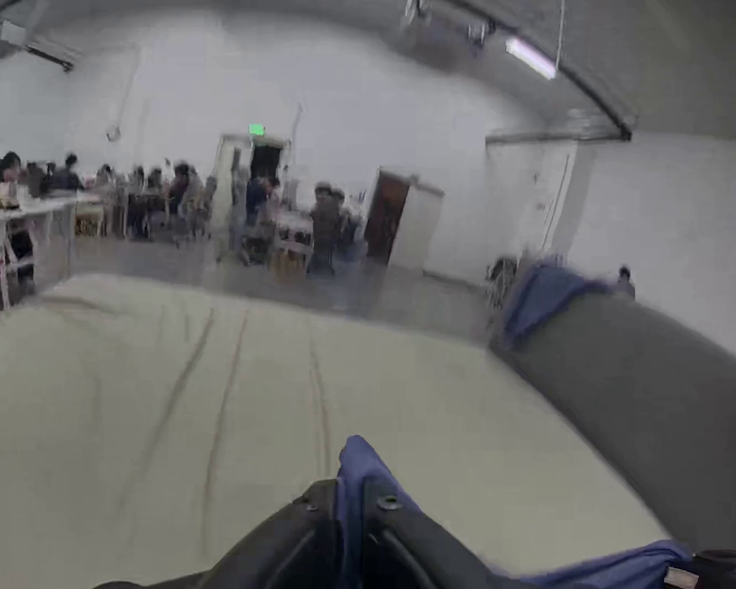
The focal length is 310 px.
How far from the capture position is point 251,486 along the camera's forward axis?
0.405m

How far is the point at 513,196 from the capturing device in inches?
303.48

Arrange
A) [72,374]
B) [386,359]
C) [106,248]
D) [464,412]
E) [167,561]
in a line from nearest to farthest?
[167,561] < [72,374] < [464,412] < [386,359] < [106,248]

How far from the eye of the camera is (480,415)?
85.2 cm

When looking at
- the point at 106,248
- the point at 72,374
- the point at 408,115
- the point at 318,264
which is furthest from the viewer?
the point at 408,115

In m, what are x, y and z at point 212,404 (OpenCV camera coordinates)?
(-0.320, 0.219, 0.563)

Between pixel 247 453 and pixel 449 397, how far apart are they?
64.2 centimetres

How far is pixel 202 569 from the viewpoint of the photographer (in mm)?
244

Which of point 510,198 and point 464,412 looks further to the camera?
point 510,198

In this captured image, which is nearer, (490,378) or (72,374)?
(72,374)

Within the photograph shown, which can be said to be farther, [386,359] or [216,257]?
[216,257]

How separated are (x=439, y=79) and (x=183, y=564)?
8.661m

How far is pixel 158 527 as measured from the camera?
0.896ft

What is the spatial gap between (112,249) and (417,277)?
5945 millimetres

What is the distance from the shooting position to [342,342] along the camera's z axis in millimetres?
1079

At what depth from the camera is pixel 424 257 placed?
782.2 centimetres

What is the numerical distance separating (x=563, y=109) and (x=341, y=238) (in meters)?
6.716

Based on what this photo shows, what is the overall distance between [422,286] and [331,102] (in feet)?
14.947

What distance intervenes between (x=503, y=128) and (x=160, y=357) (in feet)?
29.088

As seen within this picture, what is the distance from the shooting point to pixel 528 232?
25.423ft

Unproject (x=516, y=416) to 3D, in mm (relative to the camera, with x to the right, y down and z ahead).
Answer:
(495, 380, 899)

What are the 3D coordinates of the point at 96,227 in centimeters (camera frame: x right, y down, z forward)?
(-416.1, -124.7, 362.9)

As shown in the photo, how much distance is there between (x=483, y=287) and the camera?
301.98 inches
